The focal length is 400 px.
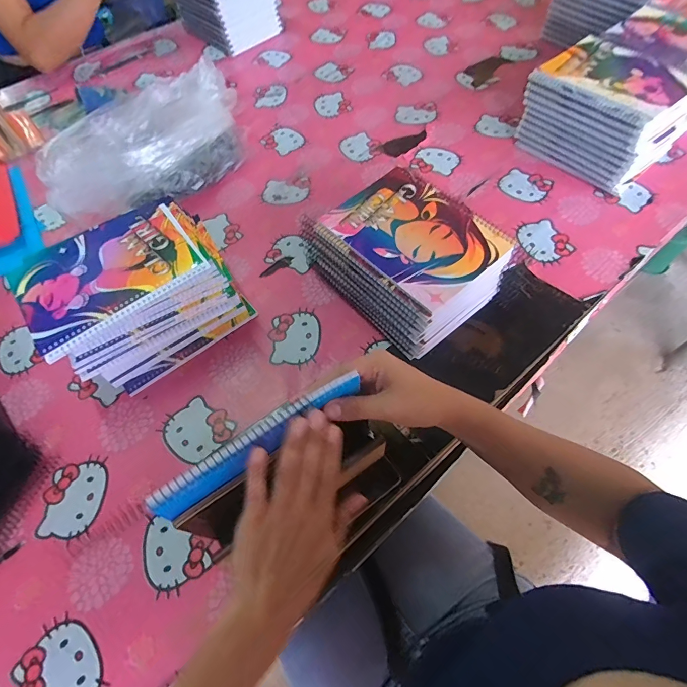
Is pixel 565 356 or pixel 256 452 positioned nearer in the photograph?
pixel 256 452

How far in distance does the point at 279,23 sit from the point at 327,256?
2.741ft

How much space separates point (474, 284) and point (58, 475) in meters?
0.539

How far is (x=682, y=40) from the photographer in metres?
0.694

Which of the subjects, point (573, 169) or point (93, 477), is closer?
point (93, 477)

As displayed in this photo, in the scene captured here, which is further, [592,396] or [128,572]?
[592,396]

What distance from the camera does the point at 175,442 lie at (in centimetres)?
49.3

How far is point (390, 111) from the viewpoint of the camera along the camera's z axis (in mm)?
815

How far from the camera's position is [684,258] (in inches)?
68.43

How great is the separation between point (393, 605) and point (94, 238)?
60.8 centimetres

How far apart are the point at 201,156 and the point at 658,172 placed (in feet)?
2.576

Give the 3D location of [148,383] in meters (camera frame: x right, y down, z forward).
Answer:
(-0.257, 0.052, 0.532)

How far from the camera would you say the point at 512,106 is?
78.7 centimetres

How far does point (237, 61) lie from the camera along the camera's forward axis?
3.144 feet

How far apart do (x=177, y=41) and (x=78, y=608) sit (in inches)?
47.69

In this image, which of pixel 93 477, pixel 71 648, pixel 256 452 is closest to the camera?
pixel 256 452

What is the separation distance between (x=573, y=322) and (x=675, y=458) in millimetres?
1171

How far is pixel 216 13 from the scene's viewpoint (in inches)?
35.42

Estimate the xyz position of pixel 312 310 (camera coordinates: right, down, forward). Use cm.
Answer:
(-4.5, -4.8, 58.1)

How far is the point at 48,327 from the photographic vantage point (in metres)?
0.446

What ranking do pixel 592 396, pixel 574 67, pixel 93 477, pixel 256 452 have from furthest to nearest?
pixel 592 396, pixel 574 67, pixel 93 477, pixel 256 452

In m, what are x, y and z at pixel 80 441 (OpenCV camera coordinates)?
(-0.324, 0.121, 0.499)

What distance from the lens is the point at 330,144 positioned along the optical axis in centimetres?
77.2
